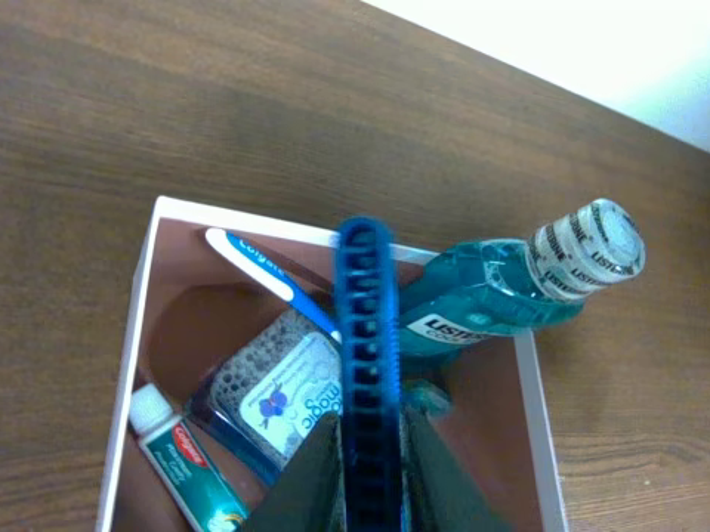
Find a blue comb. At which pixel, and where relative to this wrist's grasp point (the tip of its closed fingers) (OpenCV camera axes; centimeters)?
(364, 325), offset (-0.2, -2.3, -0.9)

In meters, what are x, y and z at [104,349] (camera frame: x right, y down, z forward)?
(-0.125, 0.042, 0.244)

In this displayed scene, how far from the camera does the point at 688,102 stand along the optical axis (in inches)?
23.48

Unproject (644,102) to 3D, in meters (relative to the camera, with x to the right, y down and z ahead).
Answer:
(0.369, -0.209, 0.593)

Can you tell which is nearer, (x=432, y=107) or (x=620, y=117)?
(x=432, y=107)

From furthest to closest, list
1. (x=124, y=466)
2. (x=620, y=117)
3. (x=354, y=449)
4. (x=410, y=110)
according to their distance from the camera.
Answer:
1. (x=620, y=117)
2. (x=410, y=110)
3. (x=124, y=466)
4. (x=354, y=449)

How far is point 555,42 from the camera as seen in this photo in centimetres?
49.8

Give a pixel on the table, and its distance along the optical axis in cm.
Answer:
(22, 120), 26.7 cm

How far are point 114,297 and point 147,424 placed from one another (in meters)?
0.069

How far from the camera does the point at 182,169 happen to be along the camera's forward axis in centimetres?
29.9

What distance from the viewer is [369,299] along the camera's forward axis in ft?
0.284

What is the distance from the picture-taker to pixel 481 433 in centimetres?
27.3

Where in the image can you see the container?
[144, 319]

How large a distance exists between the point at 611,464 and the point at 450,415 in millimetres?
177

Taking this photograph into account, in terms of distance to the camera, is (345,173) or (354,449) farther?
(345,173)

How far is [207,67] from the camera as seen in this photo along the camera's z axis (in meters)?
0.337

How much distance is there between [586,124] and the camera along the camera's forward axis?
561mm

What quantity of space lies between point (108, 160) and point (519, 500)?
0.291m

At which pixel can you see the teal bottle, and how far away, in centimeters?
[485,302], 19.9 centimeters

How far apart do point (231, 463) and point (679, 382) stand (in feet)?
1.442

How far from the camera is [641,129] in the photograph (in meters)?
0.629
